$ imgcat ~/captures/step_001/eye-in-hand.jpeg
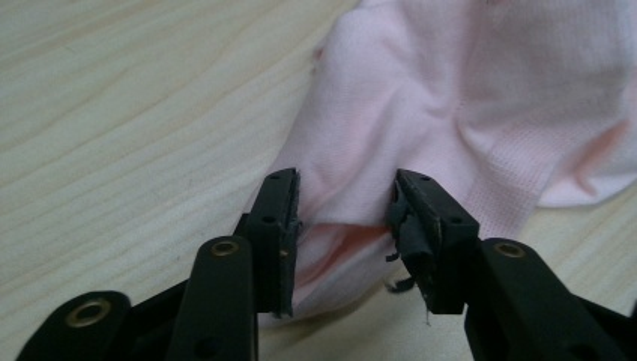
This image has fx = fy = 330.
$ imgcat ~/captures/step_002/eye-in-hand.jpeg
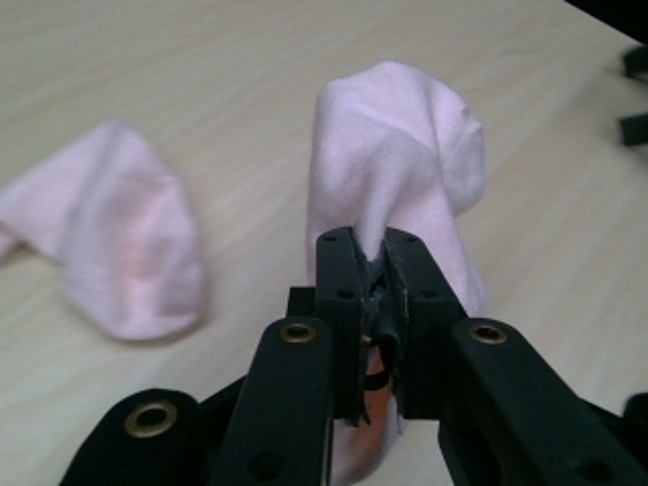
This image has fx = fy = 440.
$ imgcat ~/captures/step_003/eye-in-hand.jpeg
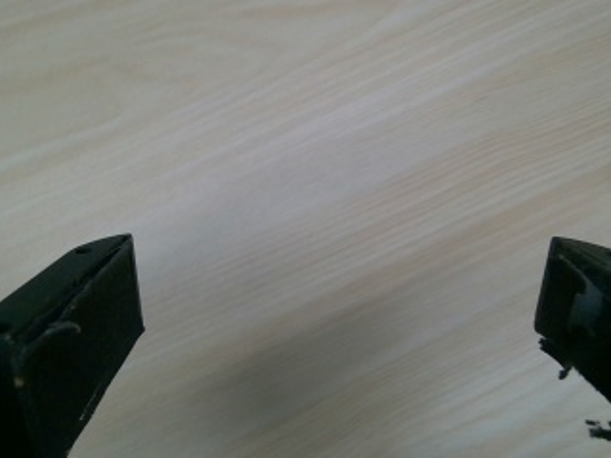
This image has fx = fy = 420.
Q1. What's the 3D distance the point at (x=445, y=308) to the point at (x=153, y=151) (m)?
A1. 0.121 metres

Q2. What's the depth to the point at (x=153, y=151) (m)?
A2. 0.156 metres

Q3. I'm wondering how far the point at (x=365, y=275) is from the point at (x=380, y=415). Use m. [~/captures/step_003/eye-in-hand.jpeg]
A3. 0.045 metres

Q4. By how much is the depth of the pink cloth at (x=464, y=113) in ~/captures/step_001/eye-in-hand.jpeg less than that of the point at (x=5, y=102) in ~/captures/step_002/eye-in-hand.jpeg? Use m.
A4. 0.175 metres

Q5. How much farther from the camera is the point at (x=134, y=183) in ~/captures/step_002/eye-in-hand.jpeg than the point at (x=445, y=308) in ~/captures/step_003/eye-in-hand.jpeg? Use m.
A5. 0.122 metres

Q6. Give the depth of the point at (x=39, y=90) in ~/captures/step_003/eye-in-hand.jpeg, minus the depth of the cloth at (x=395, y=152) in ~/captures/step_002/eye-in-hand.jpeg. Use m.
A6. 0.035 metres

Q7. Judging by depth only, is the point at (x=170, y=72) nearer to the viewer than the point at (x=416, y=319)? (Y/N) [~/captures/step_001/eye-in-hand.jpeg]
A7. N

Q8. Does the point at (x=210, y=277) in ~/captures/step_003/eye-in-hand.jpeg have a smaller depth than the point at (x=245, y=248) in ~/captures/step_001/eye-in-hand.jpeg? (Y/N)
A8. N

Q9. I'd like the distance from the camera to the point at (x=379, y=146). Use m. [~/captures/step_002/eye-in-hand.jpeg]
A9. 0.131 metres

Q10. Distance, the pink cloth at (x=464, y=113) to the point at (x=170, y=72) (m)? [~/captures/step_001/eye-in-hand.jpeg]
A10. 0.117 metres

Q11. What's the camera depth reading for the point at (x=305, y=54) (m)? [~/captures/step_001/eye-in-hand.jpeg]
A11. 0.139 metres

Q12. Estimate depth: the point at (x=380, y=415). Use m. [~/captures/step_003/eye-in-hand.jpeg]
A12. 0.131 metres

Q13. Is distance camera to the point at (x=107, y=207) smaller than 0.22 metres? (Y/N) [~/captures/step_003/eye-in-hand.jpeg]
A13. Y

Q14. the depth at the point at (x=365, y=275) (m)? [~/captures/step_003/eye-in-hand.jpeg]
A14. 0.145 metres

